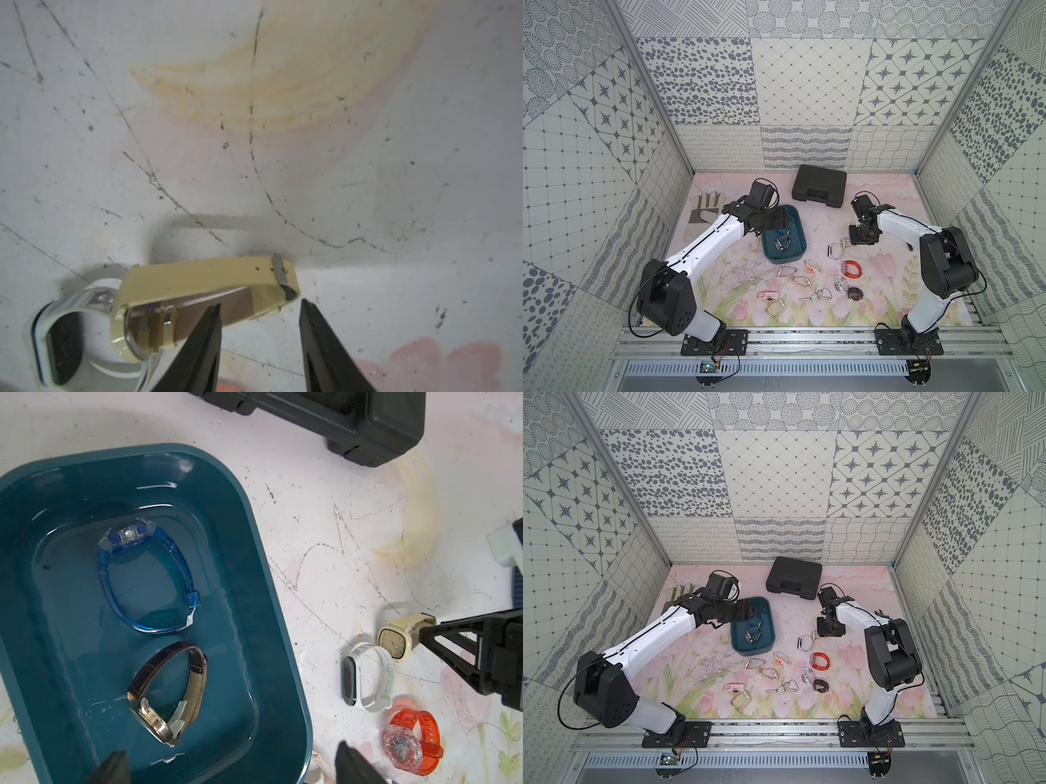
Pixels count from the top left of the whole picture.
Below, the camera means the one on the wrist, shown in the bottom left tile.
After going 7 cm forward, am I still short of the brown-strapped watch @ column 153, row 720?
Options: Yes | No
Yes

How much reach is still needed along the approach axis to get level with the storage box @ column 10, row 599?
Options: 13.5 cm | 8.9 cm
8.9 cm

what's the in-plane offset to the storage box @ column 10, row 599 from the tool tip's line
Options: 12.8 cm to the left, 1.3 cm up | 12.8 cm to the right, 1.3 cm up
12.8 cm to the left, 1.3 cm up

